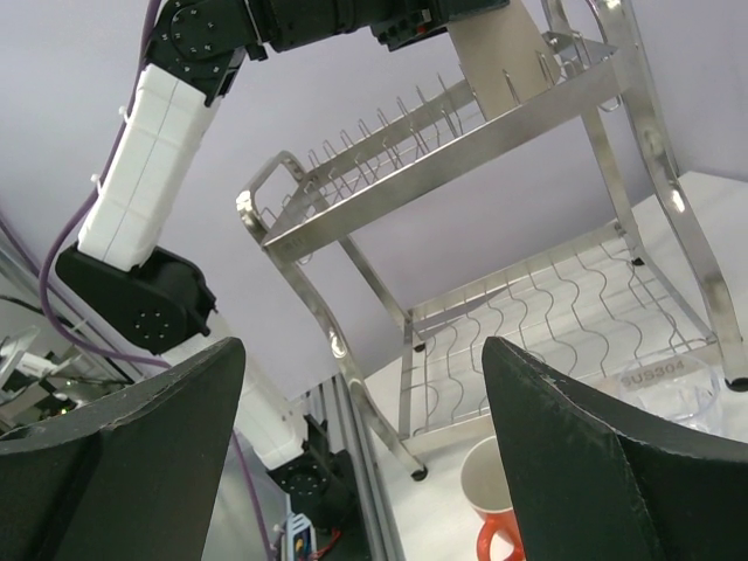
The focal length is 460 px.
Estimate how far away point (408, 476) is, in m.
0.619
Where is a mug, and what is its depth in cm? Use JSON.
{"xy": [484, 484], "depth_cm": 45.8}
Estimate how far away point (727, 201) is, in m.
0.696
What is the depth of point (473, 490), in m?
0.445
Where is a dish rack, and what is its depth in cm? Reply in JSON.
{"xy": [588, 304], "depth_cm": 61.7}
